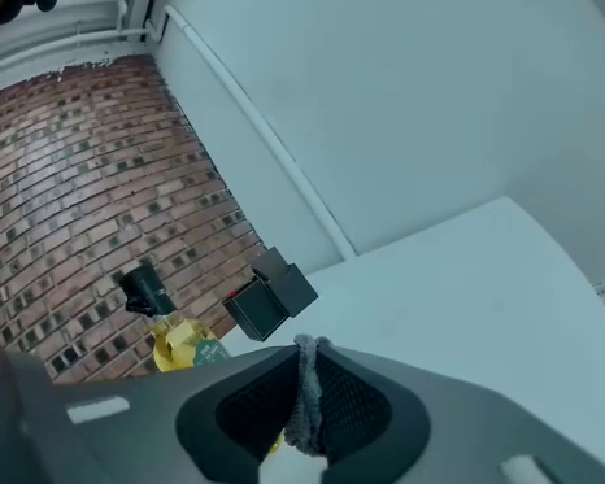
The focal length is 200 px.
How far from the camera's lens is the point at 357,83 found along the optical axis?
36.4cm

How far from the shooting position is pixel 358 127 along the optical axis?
1.360 ft

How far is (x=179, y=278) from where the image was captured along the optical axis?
2.075 feet

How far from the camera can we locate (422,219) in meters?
0.41

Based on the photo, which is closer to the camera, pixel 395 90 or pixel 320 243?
pixel 395 90

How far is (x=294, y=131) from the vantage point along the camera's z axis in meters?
0.53

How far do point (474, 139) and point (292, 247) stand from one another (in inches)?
25.29

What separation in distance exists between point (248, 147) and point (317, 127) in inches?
11.66

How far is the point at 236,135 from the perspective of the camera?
669mm

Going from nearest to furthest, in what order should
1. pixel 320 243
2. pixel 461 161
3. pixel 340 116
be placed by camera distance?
pixel 461 161, pixel 340 116, pixel 320 243

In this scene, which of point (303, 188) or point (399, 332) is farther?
point (303, 188)

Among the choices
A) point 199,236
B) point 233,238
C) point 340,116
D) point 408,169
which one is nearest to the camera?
point 408,169

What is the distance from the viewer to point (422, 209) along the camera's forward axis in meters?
0.41

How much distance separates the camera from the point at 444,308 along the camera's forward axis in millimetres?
170

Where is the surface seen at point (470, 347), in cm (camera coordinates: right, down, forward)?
(13.4, 8.4, 11.3)

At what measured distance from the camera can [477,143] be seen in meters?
0.27

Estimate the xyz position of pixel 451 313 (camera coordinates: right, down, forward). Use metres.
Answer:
(0.148, 0.071, 0.158)

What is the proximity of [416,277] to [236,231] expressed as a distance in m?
0.73

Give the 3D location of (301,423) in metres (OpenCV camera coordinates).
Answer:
(-0.002, 0.101, 0.084)

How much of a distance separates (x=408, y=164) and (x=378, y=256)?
222mm

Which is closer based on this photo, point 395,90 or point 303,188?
point 395,90

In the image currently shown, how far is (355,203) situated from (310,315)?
1.041ft

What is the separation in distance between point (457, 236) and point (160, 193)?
93.5cm
